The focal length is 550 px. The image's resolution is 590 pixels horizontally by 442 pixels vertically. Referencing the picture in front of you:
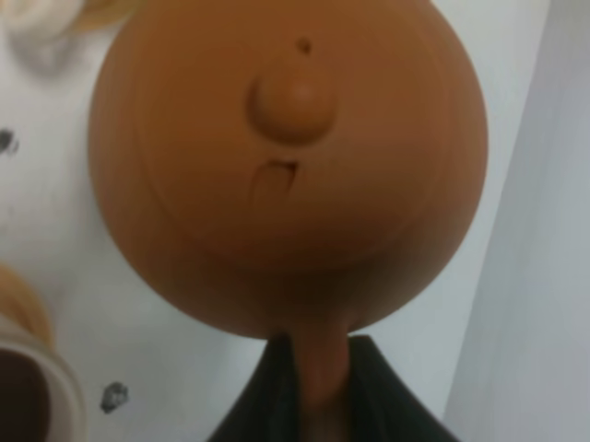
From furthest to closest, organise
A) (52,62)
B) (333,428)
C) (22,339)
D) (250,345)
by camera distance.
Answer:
(250,345) > (52,62) > (22,339) > (333,428)

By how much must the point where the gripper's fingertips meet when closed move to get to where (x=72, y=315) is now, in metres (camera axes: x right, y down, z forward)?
(-0.071, -0.003, 0.048)

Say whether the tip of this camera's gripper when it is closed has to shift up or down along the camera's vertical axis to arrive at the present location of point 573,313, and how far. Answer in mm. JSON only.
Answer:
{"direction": "down", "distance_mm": 33}

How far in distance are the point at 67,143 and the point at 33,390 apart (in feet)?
0.22

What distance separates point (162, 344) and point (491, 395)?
31.1 cm

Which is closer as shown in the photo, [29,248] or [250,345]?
[29,248]

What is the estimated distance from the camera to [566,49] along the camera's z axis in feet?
1.44

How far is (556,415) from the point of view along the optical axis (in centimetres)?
39.2

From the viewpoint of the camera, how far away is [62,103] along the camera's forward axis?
0.509ft

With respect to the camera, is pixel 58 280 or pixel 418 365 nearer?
pixel 58 280

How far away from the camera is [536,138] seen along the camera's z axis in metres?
0.44

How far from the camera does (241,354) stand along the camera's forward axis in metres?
0.23

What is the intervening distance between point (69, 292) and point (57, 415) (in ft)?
0.15

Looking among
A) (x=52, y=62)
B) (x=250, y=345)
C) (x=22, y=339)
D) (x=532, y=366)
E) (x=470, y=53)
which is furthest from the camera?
(x=532, y=366)

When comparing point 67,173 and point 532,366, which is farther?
point 532,366

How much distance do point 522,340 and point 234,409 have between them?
0.38 m

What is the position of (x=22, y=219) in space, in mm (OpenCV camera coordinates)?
(-73, -1, 152)

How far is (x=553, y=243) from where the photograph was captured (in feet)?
1.37

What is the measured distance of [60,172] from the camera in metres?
0.16

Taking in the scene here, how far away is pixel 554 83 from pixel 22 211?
0.41m

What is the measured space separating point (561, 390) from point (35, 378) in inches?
14.69

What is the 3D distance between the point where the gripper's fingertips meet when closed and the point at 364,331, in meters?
0.19

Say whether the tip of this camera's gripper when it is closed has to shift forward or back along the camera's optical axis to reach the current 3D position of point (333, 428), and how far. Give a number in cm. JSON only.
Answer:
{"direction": "back", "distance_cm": 2.4}

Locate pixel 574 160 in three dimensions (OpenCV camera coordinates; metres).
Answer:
(0.210, -0.047, 0.420)

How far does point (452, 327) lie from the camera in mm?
398

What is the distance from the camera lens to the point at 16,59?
0.14 m

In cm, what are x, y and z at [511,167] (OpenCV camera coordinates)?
(17.5, -4.6, 45.0)
